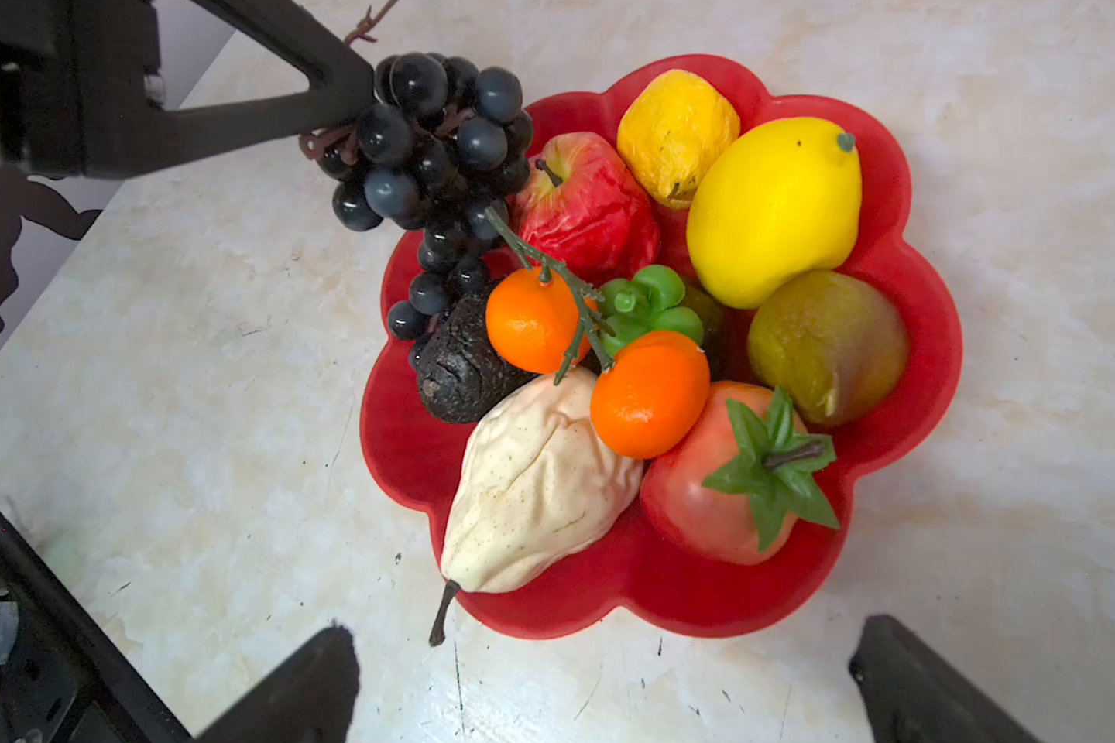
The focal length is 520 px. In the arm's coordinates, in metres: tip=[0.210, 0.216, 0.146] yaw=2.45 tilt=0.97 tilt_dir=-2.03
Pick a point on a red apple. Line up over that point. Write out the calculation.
Red apple: at (584, 209)
Spot straight below the gripper: (719, 649)
Error right in the picture ≈ -0.034 m
Error up in the picture ≈ 0.160 m
Picture right, in the arm's axes = (cos(yaw), sin(yaw)) = (cos(2.45), sin(2.45)) = (-0.770, 0.638)
Picture up, in the arm's axes = (-sin(yaw), cos(yaw)) = (-0.638, -0.770)
Move = error right · picture right + error up · picture up = -0.034 · (-0.770, 0.638) + 0.160 · (-0.638, -0.770) = (-0.076, -0.145) m
Goal = tip + move = (0.210, 0.216) + (-0.076, -0.145) = (0.134, 0.071) m
Distance to move = √((-0.076)² + (-0.145)²) = 0.164 m
Lined up before moving (within 0.02 m)? 0.164 ≥ 0.02, so no
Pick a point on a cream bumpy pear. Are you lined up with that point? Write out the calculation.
Cream bumpy pear: at (535, 489)
Spot straight below the gripper: (719, 649)
Error right in the picture ≈ -0.051 m
Error up in the picture ≈ 0.047 m
Picture right, in the arm's axes = (cos(yaw), sin(yaw)) = (cos(2.45), sin(2.45)) = (-0.770, 0.638)
Picture up, in the arm's axes = (-sin(yaw), cos(yaw)) = (-0.638, -0.770)
Move = error right · picture right + error up · picture up = -0.051 · (-0.770, 0.638) + 0.047 · (-0.638, -0.770) = (0.009, -0.069) m
Goal = tip + move = (0.210, 0.216) + (0.009, -0.069) = (0.219, 0.147) m
Distance to move = √(0.009² + (-0.069)²) = 0.070 m
Lined up (within 0.02 m)? 0.070 ≥ 0.02, so no
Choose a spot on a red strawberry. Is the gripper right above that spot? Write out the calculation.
Red strawberry: at (694, 489)
Spot straight below the gripper: (719, 649)
Error right in the picture ≈ 0.006 m, after correcting for the viewing angle (in raw pixels, the point is left of the landing spot)
Error up in the picture ≈ 0.044 m
Picture right, in the arm's axes = (cos(yaw), sin(yaw)) = (cos(2.45), sin(2.45)) = (-0.770, 0.638)
Picture up, in the arm's axes = (-sin(yaw), cos(yaw)) = (-0.638, -0.770)
Move = error right · picture right + error up · picture up = 0.006 · (-0.770, 0.638) + 0.044 · (-0.638, -0.770) = (-0.033, -0.030) m
Goal = tip + move = (0.210, 0.216) + (-0.033, -0.030) = (0.177, 0.186) m
Distance to move = √((-0.033)² + (-0.030)²) = 0.045 m
Lined up (within 0.02 m)? 0.045 ≥ 0.02, so no
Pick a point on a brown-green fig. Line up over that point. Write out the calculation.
Brown-green fig: at (828, 346)
Spot straight below the gripper: (719, 649)
Error right in the picture ≈ 0.052 m
Error up in the picture ≈ 0.082 m
Picture right, in the arm's axes = (cos(yaw), sin(yaw)) = (cos(2.45), sin(2.45)) = (-0.770, 0.638)
Picture up, in the arm's axes = (-sin(yaw), cos(yaw)) = (-0.638, -0.770)
Move = error right · picture right + error up · picture up = 0.052 · (-0.770, 0.638) + 0.082 · (-0.638, -0.770) = (-0.092, -0.030) m
Goal = tip + move = (0.210, 0.216) + (-0.092, -0.030) = (0.118, 0.186) m
Distance to move = √((-0.092)² + (-0.030)²) = 0.097 m
Lined up before moving (within 0.02 m)? 0.097 ≥ 0.02, so no
